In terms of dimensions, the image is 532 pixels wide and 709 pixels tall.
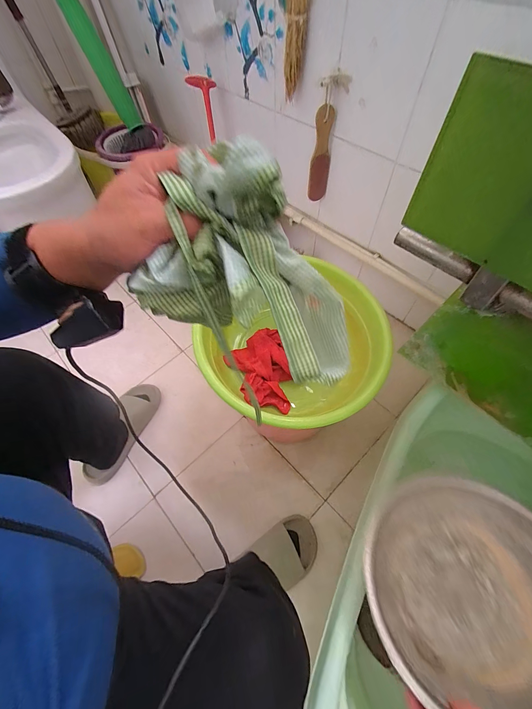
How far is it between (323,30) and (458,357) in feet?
2.53

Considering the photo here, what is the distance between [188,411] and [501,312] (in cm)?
78.2

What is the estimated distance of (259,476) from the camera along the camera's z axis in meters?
0.76

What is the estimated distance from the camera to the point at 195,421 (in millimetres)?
843

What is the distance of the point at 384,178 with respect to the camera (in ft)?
2.51

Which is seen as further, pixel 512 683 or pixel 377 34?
pixel 377 34

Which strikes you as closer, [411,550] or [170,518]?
[411,550]

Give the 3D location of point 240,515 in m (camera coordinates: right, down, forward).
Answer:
(-0.061, 0.389, 0.710)

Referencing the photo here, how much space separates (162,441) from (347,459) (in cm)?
49.4

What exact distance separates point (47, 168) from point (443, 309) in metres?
1.31

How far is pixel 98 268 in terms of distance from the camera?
0.24 meters

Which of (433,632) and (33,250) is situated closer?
(33,250)

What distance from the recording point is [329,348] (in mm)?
265

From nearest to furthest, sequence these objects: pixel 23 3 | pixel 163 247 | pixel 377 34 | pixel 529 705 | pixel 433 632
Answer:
1. pixel 163 247
2. pixel 529 705
3. pixel 433 632
4. pixel 377 34
5. pixel 23 3

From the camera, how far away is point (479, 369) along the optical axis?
1.667 feet

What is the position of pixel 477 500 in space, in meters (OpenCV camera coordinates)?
(0.309, 0.214, 0.432)

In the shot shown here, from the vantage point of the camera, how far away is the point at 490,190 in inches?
9.92

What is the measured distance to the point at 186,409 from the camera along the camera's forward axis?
2.853 ft

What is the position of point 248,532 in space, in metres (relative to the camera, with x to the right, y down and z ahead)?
(-0.040, 0.414, 0.685)

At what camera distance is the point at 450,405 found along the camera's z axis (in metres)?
0.70

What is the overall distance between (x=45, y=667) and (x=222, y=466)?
1.837ft

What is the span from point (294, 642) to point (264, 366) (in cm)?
39.7

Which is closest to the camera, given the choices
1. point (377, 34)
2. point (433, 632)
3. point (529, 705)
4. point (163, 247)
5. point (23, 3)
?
point (163, 247)
